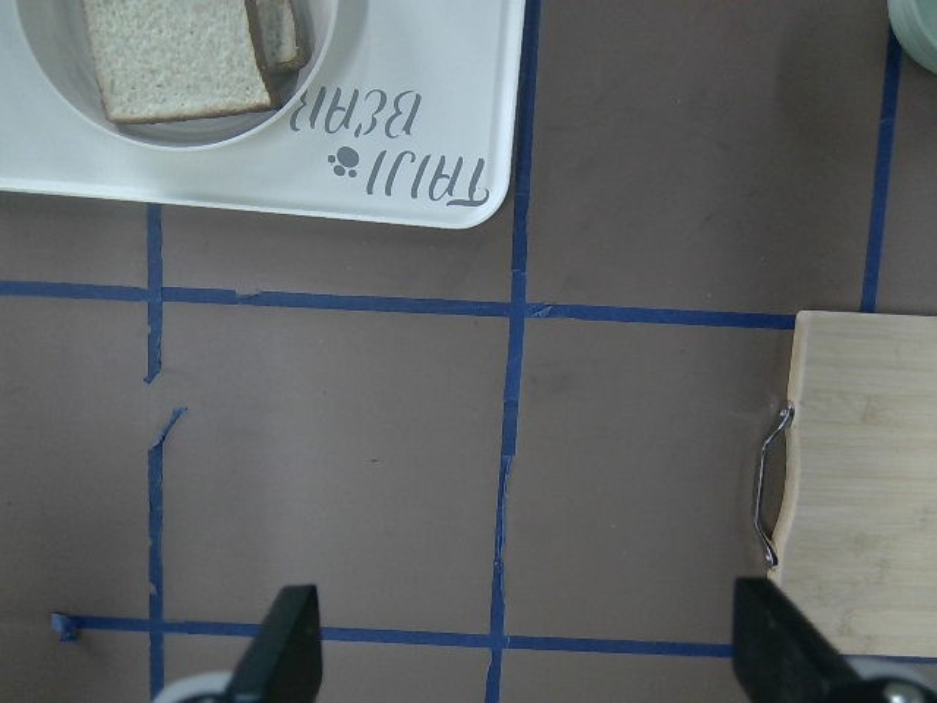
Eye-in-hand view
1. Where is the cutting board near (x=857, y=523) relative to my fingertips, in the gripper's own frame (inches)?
9.8 in to the right; 3.6 in down; 11.6 in forward
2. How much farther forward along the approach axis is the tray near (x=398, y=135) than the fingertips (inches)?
11.9 in
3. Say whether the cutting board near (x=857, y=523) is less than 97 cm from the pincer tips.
yes
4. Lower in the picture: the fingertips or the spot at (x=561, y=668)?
the spot at (x=561, y=668)
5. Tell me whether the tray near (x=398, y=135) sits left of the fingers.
yes
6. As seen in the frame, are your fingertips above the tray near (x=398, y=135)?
no
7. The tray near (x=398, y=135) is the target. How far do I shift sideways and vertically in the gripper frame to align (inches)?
2.4 in to the left; 6.5 in up
